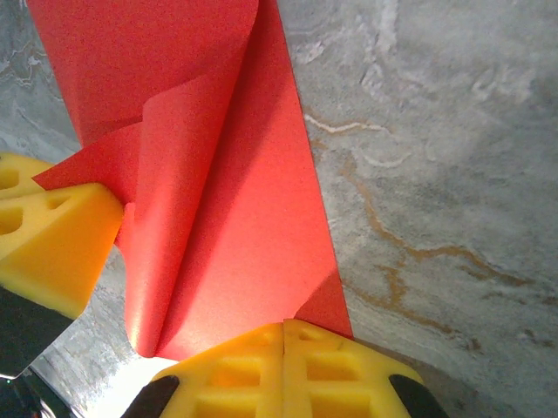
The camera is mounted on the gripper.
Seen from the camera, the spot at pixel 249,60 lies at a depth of 0.074 m.
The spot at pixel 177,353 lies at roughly 0.135 m from the camera.
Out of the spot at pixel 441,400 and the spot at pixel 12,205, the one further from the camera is the spot at pixel 12,205.
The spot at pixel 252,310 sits 0.099 m from the camera.
